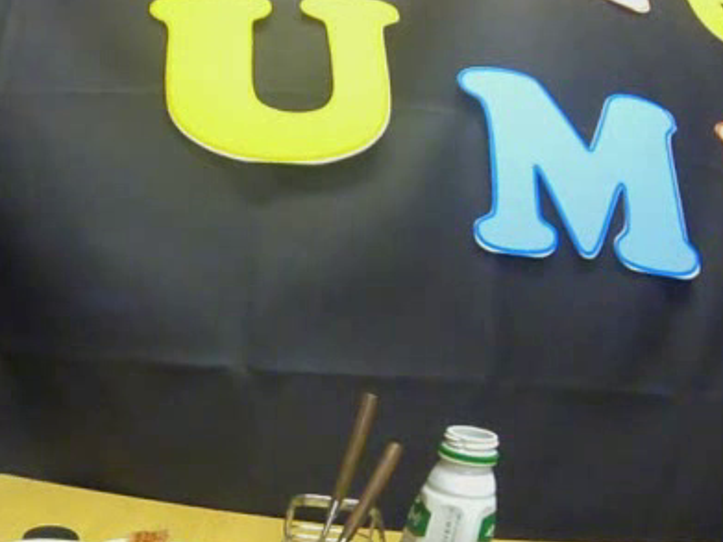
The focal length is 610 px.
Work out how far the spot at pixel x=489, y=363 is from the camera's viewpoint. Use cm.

75.2 centimetres

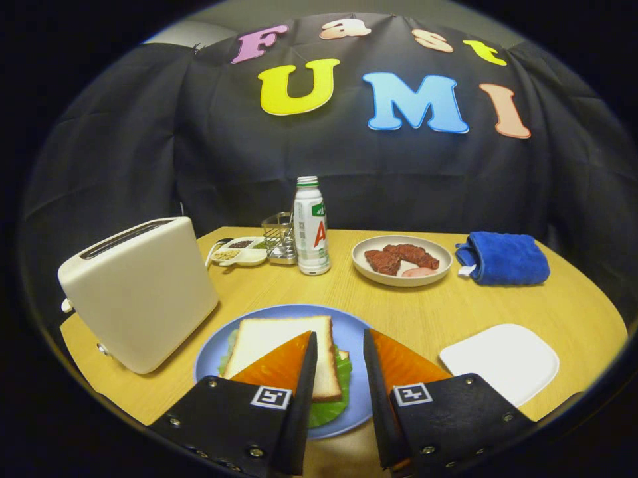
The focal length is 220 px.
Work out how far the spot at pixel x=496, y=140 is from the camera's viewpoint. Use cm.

51.2 centimetres

